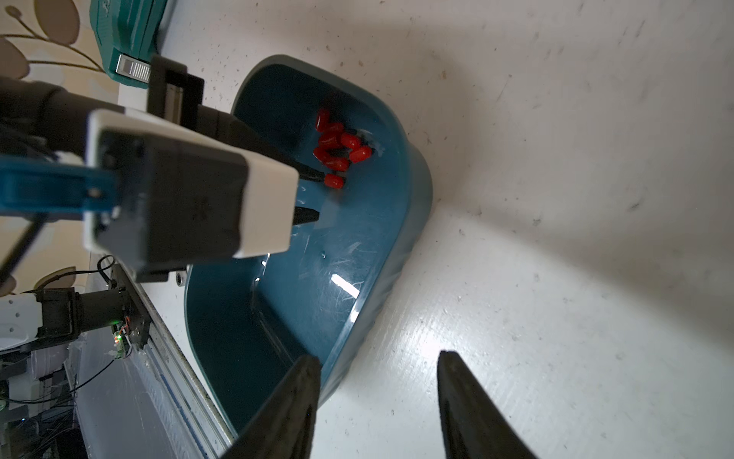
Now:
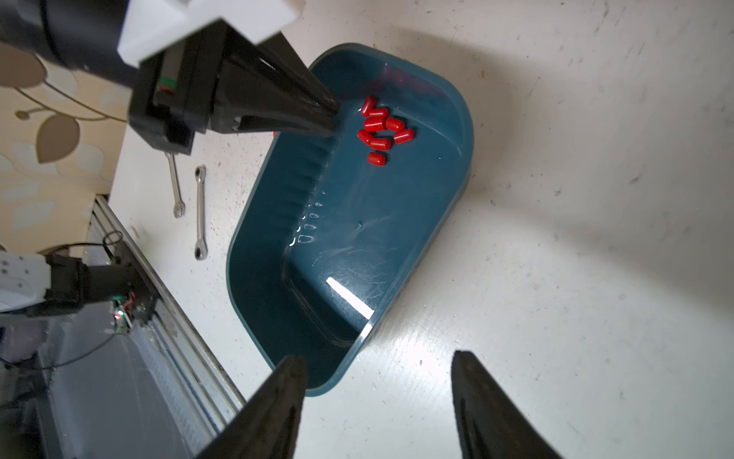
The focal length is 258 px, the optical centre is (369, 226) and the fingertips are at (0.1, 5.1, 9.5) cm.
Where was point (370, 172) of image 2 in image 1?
[328, 197]
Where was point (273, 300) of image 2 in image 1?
[241, 335]
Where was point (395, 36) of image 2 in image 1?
[348, 35]
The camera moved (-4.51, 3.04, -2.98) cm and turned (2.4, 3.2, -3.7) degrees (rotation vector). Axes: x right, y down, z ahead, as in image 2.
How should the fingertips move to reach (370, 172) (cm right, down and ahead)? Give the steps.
Same point in image 1: (328, 197)
Lens distortion: small
Corrected for the turn = (328, 197) rotated by (-2.4, -3.2, 3.7) degrees = (315, 205)
Shift in x = 315 - 370 = -55 px
Pixels from centre = 315 - 369 = -54 px
Depth = (focal length * move right - pixels from centre * move ahead) / shift = (258 * (-4.51) - (-54) * (-2.98)) / (-55) = (-1163.58 - 160.92) / (-55) = -1324.5 / (-55) = 24.1 cm
Right of the camera: about 0.1 cm
Down from the camera: about -4.7 cm
Offset = (right, down, depth) - fingertips = (0.1, -4.7, 24.1) - (0.1, 5.1, 9.5) = (0.0, -9.8, 14.6) cm
Would the fingertips close on that exact spot? no
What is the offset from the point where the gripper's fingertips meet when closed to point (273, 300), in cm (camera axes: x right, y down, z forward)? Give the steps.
Same point in image 1: (241, 335)
Lens distortion: small
Corrected for the turn = (241, 335) rotated by (-2.4, -3.2, 3.7) degrees = (212, 342)
Shift in x = 212 - 273 = -61 px
Pixels from centre = 212 - 369 = -157 px
Depth = (focal length * move right - pixels from centre * move ahead) / shift = (258 * (-4.51) - (-157) * (-2.98)) / (-61) = (-1163.58 - 467.86) / (-61) = -1631.44 / (-61) = 26.7 cm
Right of the camera: about -10.0 cm
Down from the camera: about 7.2 cm
Offset = (right, down, depth) - fingertips = (-10.0, 7.2, 26.7) - (0.1, 5.1, 9.5) = (-10.1, 2.1, 17.2) cm
Would the fingertips close on that exact spot? no
